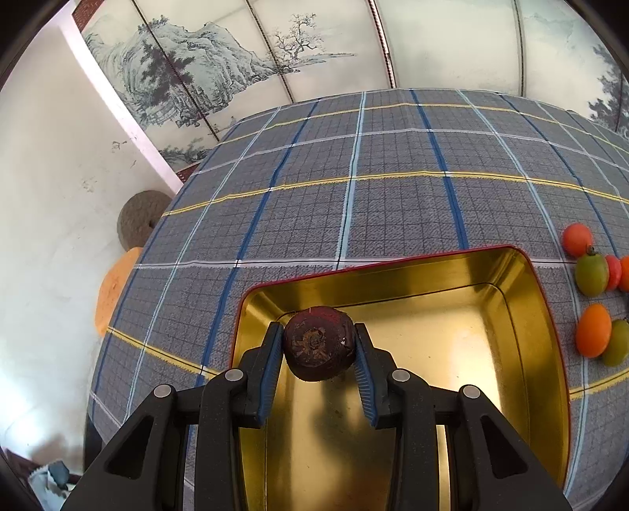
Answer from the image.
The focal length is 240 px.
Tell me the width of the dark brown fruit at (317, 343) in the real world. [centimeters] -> 3.2 cm.
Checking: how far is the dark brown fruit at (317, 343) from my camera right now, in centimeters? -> 10.1 cm.
